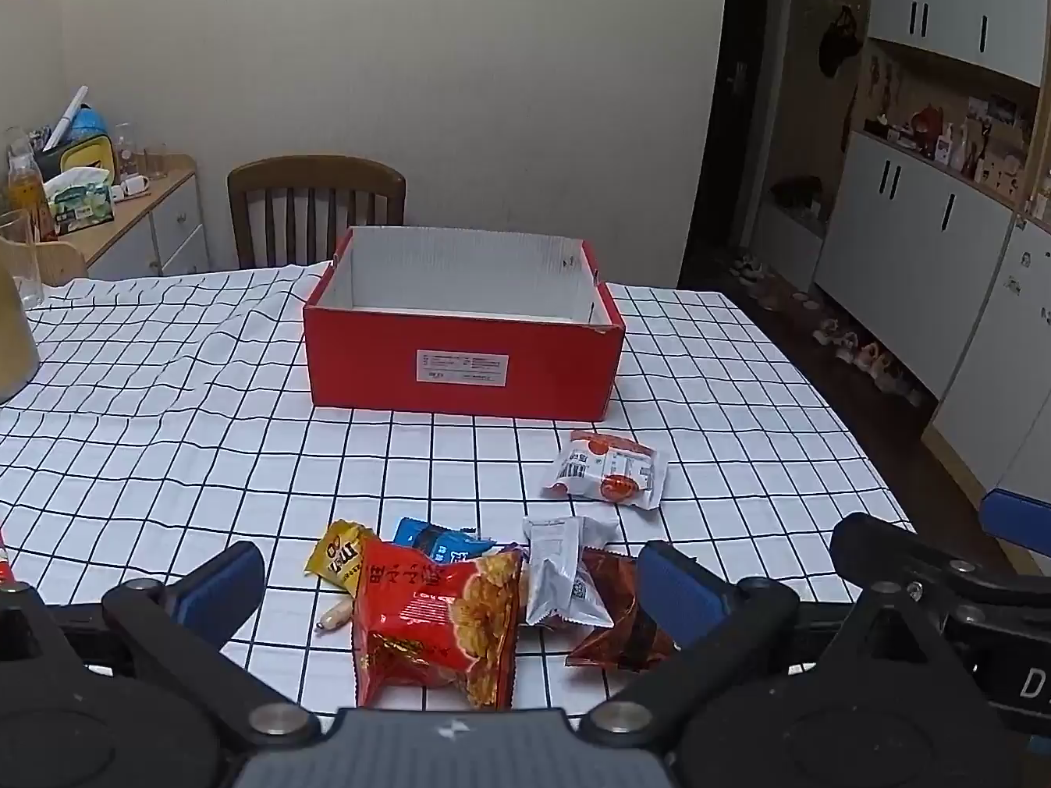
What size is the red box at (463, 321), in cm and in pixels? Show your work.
Real size ≈ 27.7 cm
Endpoints: (303, 312), (624, 331)
Apparent size = √((624 − 303)² + (331 − 312)²) = 322 px
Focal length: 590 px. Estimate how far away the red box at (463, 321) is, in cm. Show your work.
Depth = focal length × real size ÷ apparent size = 590 × 27.7 ÷ 322 = 50.8 cm
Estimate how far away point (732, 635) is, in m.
0.076
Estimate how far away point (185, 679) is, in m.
0.066
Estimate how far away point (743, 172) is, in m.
2.843
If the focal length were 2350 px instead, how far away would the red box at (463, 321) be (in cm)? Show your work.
Depth = focal length × real size ÷ apparent size = 2350 × 27.7 ÷ 322 = 202.2 cm
